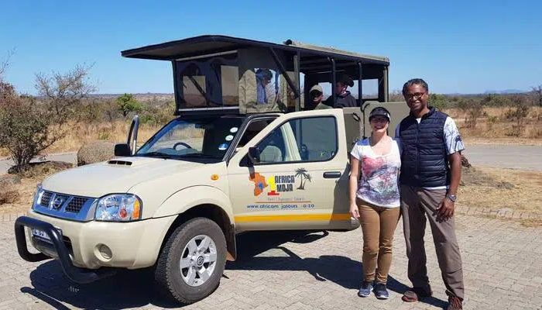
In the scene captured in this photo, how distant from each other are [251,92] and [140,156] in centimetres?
152

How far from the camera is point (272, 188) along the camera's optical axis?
482cm

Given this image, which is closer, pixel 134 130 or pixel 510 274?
pixel 510 274

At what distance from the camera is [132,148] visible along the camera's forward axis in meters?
5.98

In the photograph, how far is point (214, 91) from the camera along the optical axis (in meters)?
5.59

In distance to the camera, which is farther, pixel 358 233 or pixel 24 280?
pixel 358 233

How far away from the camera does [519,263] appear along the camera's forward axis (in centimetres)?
527

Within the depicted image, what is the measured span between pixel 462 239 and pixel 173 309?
13.6 ft

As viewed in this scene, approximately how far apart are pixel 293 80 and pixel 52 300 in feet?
12.0

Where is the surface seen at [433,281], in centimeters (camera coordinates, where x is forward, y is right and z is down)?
(479, 171, 134)

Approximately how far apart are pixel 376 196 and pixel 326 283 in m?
1.25

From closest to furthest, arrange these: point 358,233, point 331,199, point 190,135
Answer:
point 331,199, point 190,135, point 358,233

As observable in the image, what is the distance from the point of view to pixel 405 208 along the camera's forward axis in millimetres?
4242

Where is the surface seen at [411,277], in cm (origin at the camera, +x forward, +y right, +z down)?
(440, 136, 119)

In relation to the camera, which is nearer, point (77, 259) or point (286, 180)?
point (77, 259)

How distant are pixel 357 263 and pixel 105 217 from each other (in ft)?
9.95

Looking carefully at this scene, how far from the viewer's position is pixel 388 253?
4.33 m

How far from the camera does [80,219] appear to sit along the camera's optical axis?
3.93 metres

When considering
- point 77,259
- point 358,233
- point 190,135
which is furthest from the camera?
point 358,233

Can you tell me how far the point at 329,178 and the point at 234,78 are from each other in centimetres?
164

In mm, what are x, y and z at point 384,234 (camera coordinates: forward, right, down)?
(4281, 1071, 749)

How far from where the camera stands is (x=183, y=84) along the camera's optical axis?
19.8 feet

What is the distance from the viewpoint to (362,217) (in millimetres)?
4281
